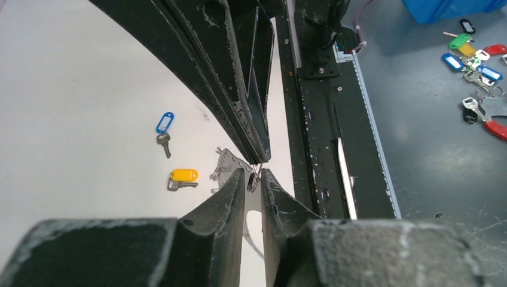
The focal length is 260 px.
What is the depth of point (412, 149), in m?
0.449
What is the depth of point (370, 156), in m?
0.446
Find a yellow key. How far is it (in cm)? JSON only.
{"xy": [187, 176], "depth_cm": 44.8}
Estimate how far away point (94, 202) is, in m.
0.442
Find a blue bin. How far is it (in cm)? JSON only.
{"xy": [430, 11], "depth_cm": 53.7}
